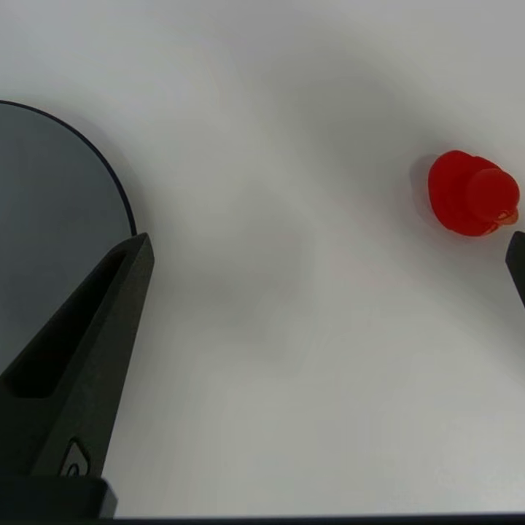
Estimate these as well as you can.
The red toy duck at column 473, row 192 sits 24.6 centimetres from the camera.
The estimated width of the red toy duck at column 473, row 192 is 4.6 centimetres.
